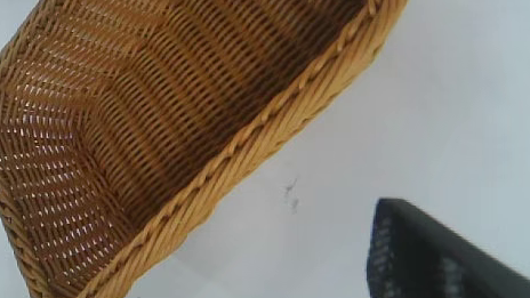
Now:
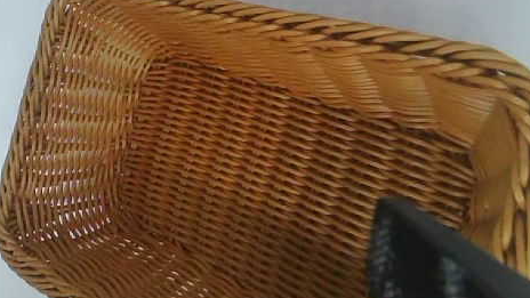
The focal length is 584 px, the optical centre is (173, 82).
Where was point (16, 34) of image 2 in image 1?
hidden
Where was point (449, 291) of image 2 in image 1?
on the gripper
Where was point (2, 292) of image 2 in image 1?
[12, 294]
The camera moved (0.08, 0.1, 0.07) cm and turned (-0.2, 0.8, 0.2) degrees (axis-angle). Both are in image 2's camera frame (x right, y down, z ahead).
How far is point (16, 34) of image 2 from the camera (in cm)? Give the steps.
Same point in image 1: hidden, so can't triangulate
Estimated depth ≈ 51.9 cm
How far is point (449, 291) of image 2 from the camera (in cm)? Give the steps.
Same point in image 1: it moves with the camera, so can't triangulate
Estimated depth ≈ 9.3 cm
